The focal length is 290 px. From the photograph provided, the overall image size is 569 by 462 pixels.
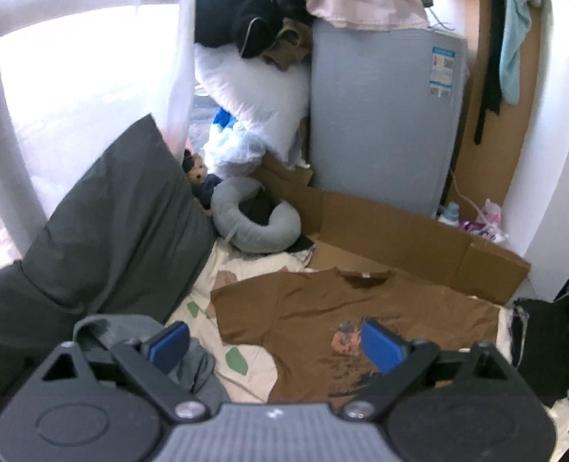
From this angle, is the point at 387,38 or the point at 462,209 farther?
the point at 462,209

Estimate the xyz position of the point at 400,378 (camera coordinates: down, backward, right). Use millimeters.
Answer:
(41, -69, 33)

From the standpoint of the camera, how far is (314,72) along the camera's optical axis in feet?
2.407

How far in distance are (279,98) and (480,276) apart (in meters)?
0.775

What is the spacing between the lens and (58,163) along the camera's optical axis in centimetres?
47.3

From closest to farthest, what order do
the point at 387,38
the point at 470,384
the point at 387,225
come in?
the point at 470,384 → the point at 387,38 → the point at 387,225

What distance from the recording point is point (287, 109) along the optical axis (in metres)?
0.771

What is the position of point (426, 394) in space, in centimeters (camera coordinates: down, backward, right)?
(4.1, -5.8, 3.7)

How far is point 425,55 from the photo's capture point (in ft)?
1.828

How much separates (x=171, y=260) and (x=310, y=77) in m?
0.649

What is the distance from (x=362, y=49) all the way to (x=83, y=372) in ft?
2.639

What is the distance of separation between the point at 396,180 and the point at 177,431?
2.728ft

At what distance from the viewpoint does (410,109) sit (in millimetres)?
655

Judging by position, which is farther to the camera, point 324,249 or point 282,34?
point 324,249

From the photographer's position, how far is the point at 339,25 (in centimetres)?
58.8

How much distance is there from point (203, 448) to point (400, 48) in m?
0.793

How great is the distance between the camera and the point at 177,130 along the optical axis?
0.721 metres

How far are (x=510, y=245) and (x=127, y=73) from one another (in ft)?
3.698

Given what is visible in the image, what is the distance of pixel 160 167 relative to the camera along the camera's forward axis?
2.122 feet

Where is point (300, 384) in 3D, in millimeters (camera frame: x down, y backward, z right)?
(337, -572, 36)

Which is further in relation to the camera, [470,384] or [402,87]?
[402,87]

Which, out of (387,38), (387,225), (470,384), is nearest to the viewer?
(470,384)

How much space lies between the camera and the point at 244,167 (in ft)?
2.846
